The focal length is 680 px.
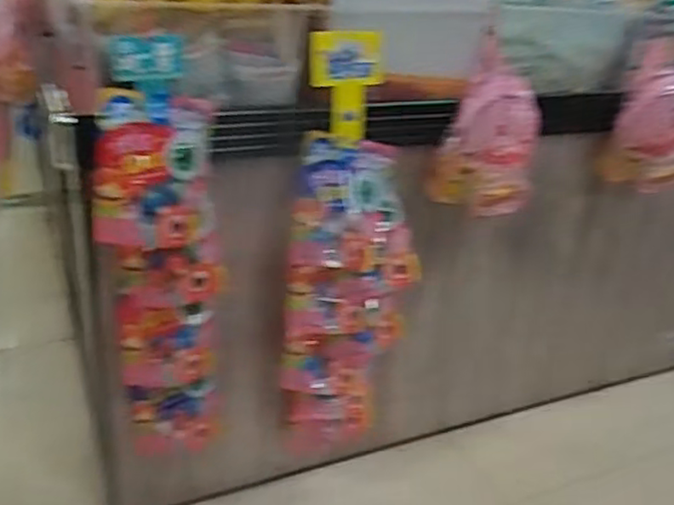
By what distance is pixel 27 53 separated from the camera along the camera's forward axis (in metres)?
1.288

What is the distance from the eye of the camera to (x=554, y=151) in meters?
1.276

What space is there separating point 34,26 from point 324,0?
0.647 metres

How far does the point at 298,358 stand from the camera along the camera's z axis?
106.1 cm

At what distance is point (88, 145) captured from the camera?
2.729ft

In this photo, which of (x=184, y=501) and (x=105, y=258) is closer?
(x=105, y=258)

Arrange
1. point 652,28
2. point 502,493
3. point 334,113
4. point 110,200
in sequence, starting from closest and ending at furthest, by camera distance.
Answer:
1. point 110,200
2. point 334,113
3. point 652,28
4. point 502,493

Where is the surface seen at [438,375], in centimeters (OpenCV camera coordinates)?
(20.2, 24.4, 134.8)

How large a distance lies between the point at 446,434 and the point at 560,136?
64.6cm

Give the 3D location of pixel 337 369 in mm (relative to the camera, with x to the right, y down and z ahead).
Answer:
(1, 186, 1078)

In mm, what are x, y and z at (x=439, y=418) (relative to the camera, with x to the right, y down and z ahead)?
(212, 344, 1402)

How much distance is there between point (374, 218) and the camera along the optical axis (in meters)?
0.992

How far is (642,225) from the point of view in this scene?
1.364 m

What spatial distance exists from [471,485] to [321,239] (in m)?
0.663

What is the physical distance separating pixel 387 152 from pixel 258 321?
1.161ft

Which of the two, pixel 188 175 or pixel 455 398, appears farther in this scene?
pixel 455 398

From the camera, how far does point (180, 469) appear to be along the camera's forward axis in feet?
3.916

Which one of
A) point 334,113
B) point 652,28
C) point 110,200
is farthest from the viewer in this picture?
point 652,28

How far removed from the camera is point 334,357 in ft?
3.515

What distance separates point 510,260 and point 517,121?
0.340 m

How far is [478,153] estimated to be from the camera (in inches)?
39.62

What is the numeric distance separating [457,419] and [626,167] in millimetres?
603

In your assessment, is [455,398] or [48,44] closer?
[48,44]
